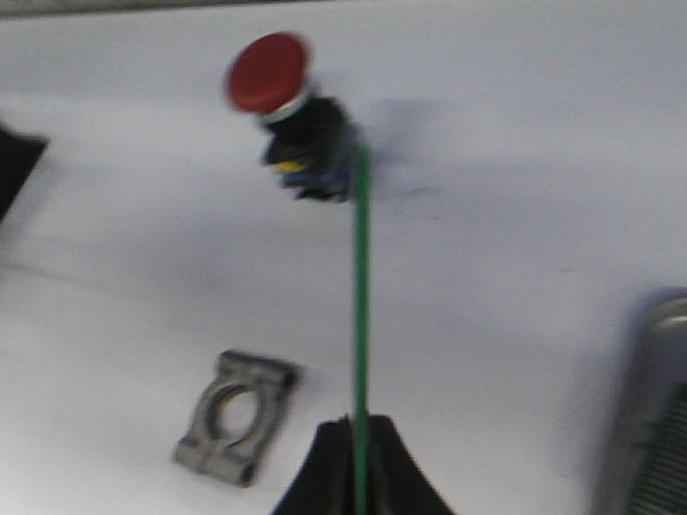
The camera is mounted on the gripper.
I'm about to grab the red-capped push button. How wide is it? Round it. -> Edge to edge, the red-capped push button spans 4 cm.
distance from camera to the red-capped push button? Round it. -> The distance between the lens and the red-capped push button is 26 cm.
